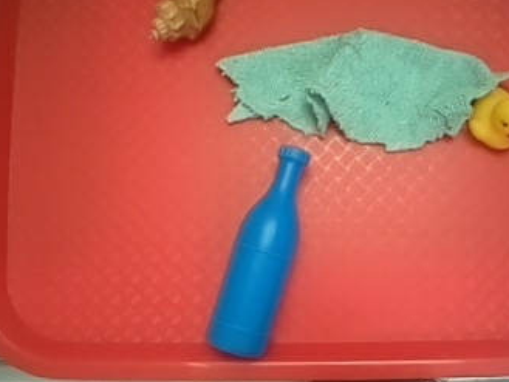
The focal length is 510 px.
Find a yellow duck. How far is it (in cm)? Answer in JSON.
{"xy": [502, 116], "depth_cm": 26.4}
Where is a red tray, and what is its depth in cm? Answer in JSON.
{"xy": [322, 353], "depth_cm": 26.8}
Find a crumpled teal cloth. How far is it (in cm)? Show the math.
Pixel: (364, 88)
Endpoints: (220, 61), (471, 108)
Apparent span = sqrt((471 - 220)^2 + (108 - 61)^2) = 255 px
Real span: about 14.0 cm
Depth = focal length * real span / apparent span = 510 * 14.0 / 255 = 28.0 cm
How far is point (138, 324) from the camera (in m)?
0.277
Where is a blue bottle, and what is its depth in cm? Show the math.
Pixel: (260, 262)
Endpoints: (233, 354), (296, 148)
Apparent span = sqrt((296 - 233)^2 + (354 - 148)^2) = 215 px
Real span: about 10.8 cm
Depth = focal length * real span / apparent span = 510 * 10.8 / 215 = 25.6 cm
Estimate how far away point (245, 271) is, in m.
0.254
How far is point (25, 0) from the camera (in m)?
0.290
